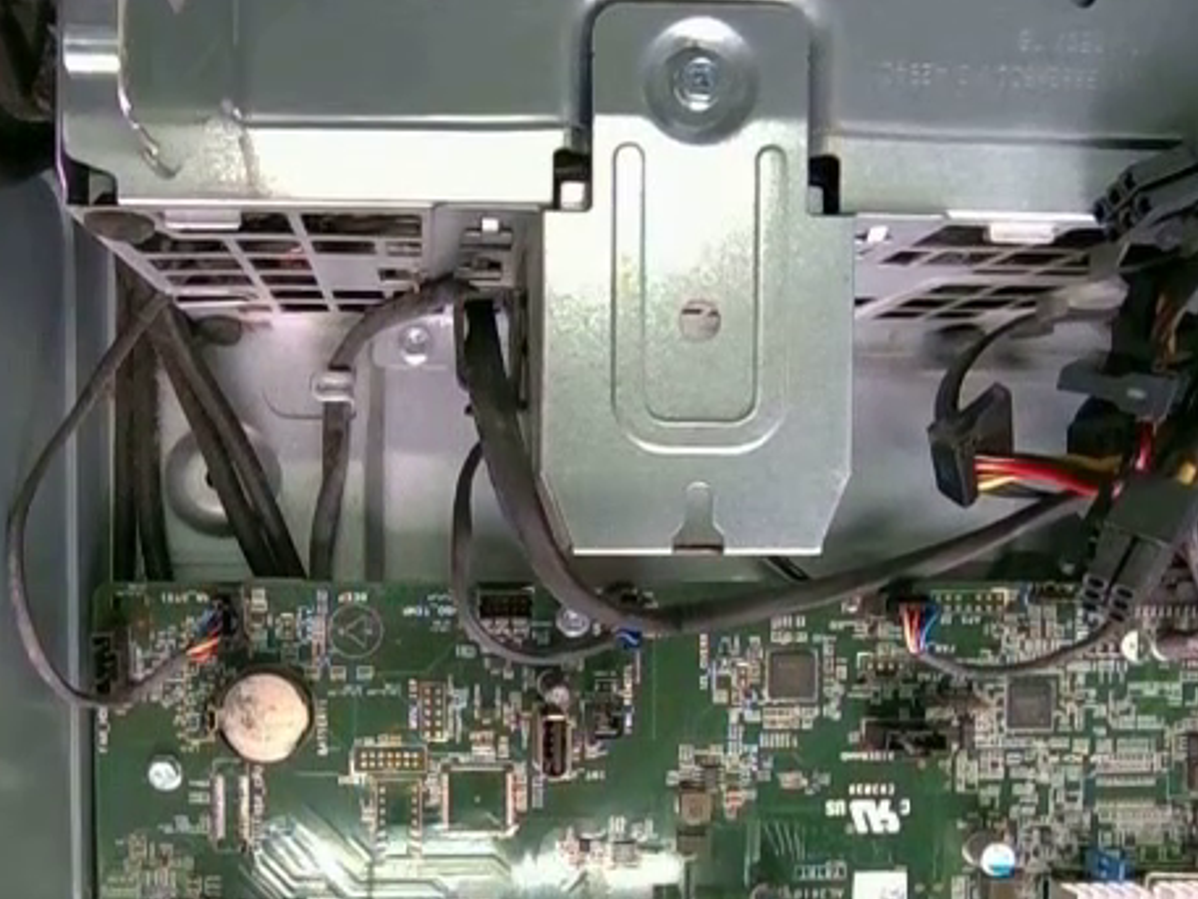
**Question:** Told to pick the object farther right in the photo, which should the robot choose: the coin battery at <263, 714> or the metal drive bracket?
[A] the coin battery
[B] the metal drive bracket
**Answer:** B

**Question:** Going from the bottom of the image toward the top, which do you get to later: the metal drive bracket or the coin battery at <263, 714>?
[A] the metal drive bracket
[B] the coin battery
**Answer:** A

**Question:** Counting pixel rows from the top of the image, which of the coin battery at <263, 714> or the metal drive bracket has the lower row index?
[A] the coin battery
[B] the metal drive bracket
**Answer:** B

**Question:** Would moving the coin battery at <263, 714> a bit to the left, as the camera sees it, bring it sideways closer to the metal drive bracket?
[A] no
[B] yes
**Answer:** A

